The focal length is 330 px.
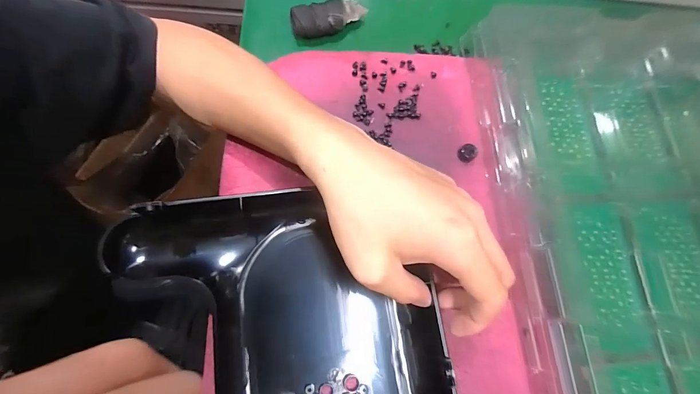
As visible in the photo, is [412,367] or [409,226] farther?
[412,367]

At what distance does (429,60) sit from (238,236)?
0.776 ft

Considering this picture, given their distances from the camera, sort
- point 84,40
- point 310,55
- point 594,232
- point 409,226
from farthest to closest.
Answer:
point 310,55, point 594,232, point 84,40, point 409,226

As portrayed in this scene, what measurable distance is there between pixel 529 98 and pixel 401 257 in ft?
0.664

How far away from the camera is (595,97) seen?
300 mm

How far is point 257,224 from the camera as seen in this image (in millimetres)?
246

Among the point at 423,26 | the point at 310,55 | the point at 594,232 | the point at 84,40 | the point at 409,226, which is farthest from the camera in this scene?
the point at 423,26

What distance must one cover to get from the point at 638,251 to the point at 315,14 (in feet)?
1.107

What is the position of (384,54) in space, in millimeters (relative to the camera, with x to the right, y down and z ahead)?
(33, -134, 314)

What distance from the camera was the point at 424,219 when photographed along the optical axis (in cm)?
17.1

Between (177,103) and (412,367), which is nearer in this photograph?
(412,367)

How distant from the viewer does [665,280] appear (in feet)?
0.842

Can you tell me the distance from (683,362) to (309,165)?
0.984ft

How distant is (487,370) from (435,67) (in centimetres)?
26.2

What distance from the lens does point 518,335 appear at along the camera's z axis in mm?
255

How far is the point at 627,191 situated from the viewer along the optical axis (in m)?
0.272

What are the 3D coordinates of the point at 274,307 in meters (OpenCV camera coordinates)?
(-0.055, 0.081, 0.244)

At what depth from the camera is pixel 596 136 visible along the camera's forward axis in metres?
0.287

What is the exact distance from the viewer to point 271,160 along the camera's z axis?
0.275 metres

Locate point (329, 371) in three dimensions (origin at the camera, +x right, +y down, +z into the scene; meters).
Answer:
(-0.015, 0.121, 0.232)

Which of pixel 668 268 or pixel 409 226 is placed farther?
pixel 668 268

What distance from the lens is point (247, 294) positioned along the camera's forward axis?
241mm

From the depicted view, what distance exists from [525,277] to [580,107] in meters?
0.161
